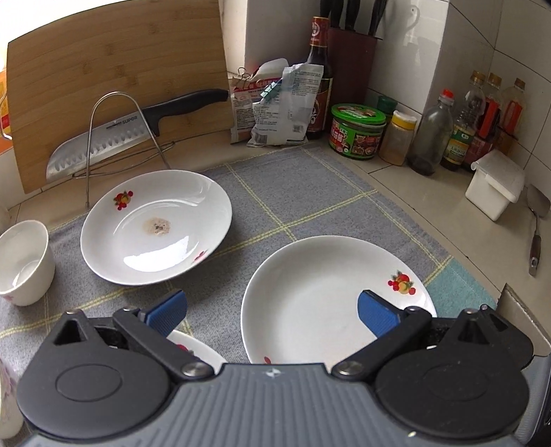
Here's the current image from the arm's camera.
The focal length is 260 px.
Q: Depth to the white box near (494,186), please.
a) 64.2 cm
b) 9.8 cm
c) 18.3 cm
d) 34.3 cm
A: d
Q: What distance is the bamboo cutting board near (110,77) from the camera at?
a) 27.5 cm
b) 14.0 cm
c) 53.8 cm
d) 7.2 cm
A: a
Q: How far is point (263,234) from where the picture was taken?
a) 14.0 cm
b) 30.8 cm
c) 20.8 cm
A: b
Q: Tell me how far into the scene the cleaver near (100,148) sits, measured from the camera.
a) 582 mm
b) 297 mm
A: b
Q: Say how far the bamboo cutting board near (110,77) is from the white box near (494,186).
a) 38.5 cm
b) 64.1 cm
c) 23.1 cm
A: b
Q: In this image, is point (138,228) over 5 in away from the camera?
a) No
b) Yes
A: b
